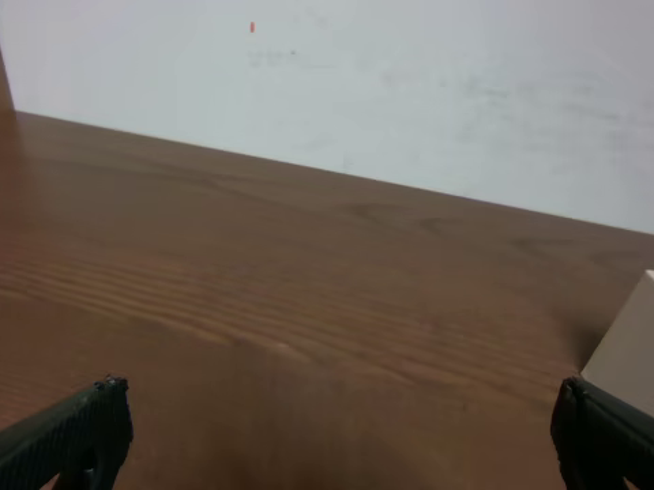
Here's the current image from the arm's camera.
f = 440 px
40 in: is the point at (29,172) farther than that from the camera?
No.
What depth does the camera see the white wall near (442,95) at? Give it in inches.
21.5 in.
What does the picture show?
A brown wood-grain surface in front of a white, slightly marked background, with two black gripper fingers at the lower corners and part of a pale, straight-edged object at the right.
Is the point at (17,159) farther from the camera than the point at (478,368)?
Yes.
what depth is the point at (461,165) at
Give it in inches.
23.0 in.
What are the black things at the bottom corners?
They appear to be the fingers of a gripper.
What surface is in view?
It is a brown surface with a visible wood grain.
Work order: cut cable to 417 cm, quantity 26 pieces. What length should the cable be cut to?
The cable should be cut to 417 cm.
